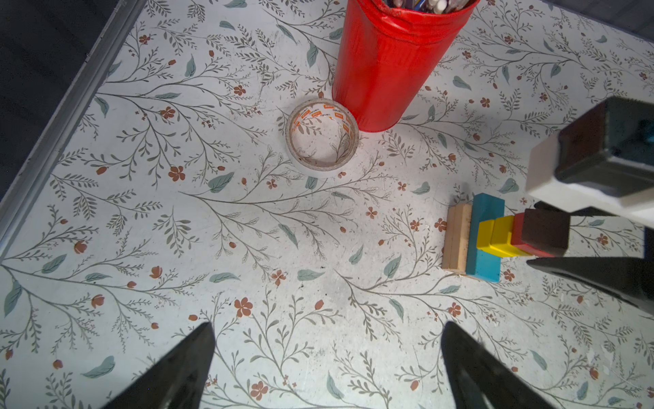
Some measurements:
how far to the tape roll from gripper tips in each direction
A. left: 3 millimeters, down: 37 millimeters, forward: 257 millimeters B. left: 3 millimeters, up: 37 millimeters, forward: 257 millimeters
B
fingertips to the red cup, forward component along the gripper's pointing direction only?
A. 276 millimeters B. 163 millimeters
B
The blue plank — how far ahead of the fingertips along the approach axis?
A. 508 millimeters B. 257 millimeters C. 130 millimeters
C
